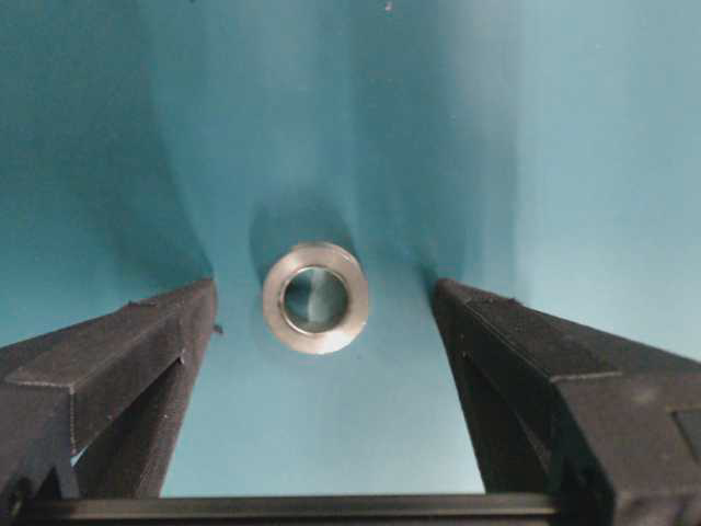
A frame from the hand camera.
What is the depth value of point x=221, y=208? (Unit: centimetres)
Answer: 14.7 centimetres
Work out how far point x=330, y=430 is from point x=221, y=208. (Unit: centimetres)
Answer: 5.4 centimetres
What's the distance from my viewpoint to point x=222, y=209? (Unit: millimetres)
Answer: 147 millimetres
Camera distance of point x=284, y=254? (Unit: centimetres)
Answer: 14.8 centimetres
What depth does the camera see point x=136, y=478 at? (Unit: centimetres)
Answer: 11.5 centimetres
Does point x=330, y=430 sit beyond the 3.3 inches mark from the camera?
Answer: Yes
